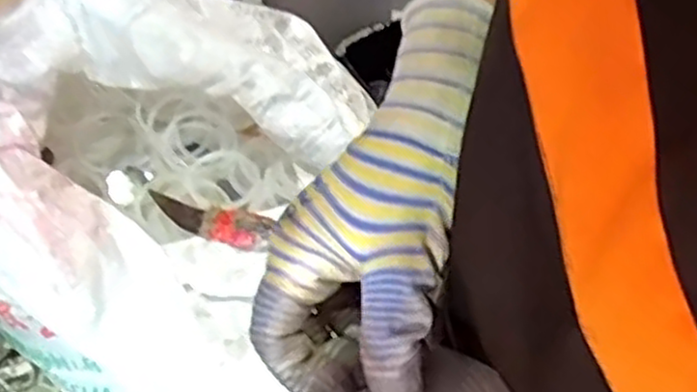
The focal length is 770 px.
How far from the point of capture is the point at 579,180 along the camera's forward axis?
0.674 feet

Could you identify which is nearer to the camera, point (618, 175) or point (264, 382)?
point (618, 175)

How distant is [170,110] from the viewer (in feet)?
2.592

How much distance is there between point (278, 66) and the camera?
0.702 meters

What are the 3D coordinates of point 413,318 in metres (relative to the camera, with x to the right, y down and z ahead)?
(0.025, 0.047, 0.297)

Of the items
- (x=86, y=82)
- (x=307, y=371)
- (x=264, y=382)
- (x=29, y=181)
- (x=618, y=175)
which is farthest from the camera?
(x=86, y=82)

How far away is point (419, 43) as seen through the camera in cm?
32.6

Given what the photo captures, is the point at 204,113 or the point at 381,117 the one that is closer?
the point at 381,117

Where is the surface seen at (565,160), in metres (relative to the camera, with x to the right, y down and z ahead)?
(0.060, -0.010, 0.212)

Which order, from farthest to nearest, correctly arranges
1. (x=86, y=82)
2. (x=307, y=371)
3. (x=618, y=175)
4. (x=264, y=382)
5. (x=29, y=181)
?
(x=86, y=82)
(x=264, y=382)
(x=29, y=181)
(x=307, y=371)
(x=618, y=175)

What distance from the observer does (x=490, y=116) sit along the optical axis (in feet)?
0.889

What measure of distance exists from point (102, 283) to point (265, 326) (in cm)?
34.8

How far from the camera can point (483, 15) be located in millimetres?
317

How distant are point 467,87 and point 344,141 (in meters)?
0.397

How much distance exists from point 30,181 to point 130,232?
9.0 cm

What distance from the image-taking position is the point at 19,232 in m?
0.592

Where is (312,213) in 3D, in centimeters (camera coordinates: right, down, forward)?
(-1.4, 0.7, 30.3)

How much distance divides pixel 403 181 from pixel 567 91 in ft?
0.308

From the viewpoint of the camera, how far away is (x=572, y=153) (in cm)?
20.9

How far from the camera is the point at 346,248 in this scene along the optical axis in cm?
29.7

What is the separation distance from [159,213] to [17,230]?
0.166 m

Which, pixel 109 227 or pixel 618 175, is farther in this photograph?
pixel 109 227

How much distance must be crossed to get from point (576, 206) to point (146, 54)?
564 millimetres
